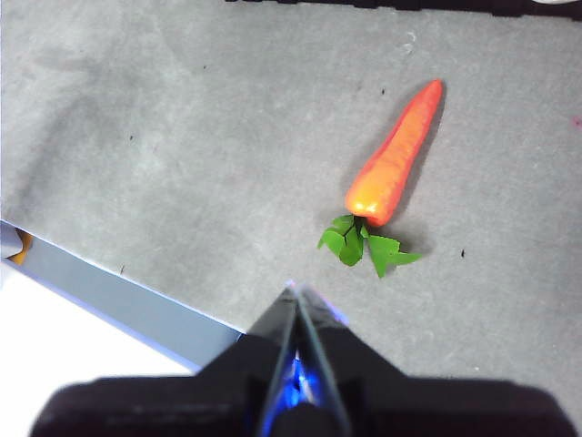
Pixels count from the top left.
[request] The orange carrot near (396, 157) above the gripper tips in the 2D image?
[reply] Yes.
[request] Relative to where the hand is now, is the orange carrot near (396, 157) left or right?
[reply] From what I can see, right.
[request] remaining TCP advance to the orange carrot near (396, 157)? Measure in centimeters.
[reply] The orange carrot near (396, 157): 22.2 centimeters.
